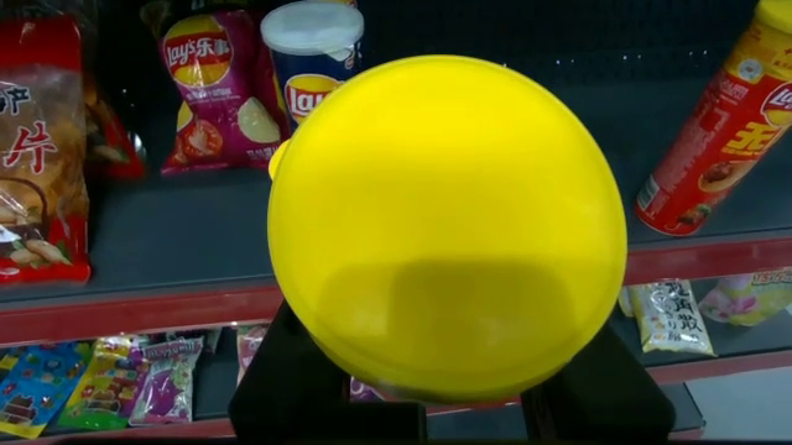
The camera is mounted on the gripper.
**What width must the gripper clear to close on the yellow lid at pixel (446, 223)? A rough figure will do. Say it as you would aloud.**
Six centimetres

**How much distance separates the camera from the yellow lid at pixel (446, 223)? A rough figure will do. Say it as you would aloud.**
Seven centimetres

